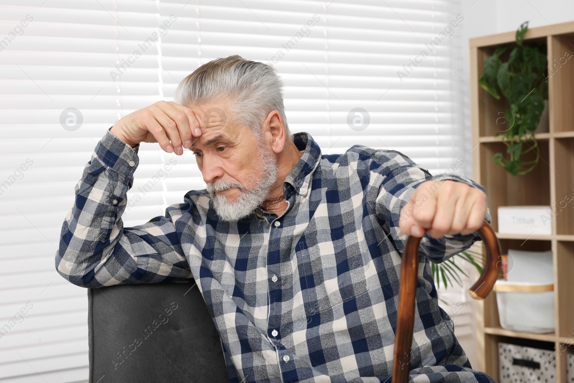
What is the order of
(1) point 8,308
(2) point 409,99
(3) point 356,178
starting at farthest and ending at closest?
1. (2) point 409,99
2. (1) point 8,308
3. (3) point 356,178

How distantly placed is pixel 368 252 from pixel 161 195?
1.02 metres

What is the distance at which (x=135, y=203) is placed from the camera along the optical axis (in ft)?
5.97

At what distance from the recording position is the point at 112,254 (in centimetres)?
117

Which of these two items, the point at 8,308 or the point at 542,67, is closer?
the point at 8,308

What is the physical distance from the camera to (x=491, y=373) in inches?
87.4

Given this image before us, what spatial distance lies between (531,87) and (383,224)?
1273 millimetres

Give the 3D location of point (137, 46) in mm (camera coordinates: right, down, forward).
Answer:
(-568, -551, 1834)

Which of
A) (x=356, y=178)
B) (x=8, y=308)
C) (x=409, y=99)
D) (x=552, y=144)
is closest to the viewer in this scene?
(x=356, y=178)

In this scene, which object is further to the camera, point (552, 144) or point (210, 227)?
point (552, 144)

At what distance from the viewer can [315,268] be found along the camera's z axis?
1.17 meters

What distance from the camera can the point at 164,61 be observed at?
6.17 ft

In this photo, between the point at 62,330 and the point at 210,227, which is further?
the point at 62,330

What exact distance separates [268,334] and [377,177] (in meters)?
0.45

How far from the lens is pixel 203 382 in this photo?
115 cm

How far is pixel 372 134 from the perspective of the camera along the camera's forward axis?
2.27 metres

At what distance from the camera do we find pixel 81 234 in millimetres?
1159

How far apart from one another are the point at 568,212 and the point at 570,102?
18.1 inches

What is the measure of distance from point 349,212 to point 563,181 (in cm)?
129

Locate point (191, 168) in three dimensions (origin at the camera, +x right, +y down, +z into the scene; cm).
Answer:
(-39, -9, 195)

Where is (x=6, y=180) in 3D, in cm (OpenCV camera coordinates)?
(-95, -4, 163)

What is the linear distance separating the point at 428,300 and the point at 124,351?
70 centimetres

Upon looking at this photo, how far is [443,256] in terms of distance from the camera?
0.97 m
